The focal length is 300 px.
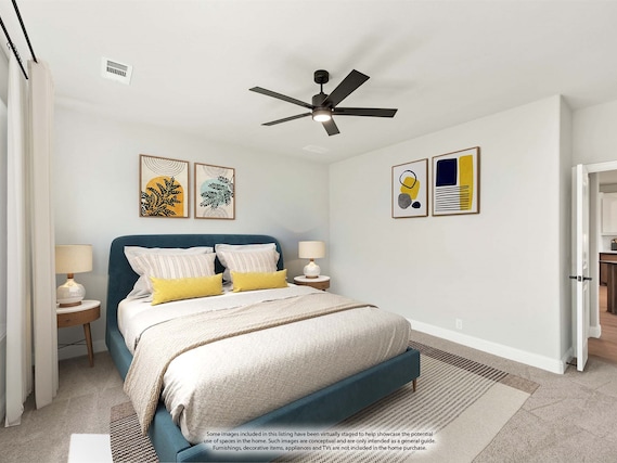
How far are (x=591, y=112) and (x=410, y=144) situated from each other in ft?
5.91

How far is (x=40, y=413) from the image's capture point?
2.19 meters

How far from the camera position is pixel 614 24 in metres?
1.75

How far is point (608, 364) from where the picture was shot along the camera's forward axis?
2780 mm

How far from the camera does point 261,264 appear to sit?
364 cm

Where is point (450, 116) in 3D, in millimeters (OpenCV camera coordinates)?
(1527, -1230, 3176)

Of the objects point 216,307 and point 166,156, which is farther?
point 166,156

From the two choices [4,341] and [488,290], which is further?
[488,290]

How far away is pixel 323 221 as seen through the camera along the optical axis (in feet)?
17.0

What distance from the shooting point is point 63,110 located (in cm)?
314

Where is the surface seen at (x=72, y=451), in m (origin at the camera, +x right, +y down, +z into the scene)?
(-1.37, 1.29, 1.82)

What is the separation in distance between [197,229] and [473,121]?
11.5ft

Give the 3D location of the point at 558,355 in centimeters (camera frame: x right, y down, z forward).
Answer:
(229, 113, 267)

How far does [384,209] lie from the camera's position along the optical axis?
4311 mm

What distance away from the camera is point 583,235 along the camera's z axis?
2690mm

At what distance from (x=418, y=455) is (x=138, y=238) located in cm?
327

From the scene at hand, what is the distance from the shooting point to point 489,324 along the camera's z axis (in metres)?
3.17

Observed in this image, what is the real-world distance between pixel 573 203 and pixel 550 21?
1.79m

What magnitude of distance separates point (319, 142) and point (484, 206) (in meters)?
2.18

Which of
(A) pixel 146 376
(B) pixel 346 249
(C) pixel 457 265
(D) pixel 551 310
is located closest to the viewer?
(A) pixel 146 376

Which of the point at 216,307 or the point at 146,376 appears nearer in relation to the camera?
the point at 146,376

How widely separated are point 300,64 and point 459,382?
289cm

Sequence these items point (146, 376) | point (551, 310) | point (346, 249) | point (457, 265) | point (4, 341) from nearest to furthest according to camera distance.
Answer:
point (146, 376) → point (4, 341) → point (551, 310) → point (457, 265) → point (346, 249)
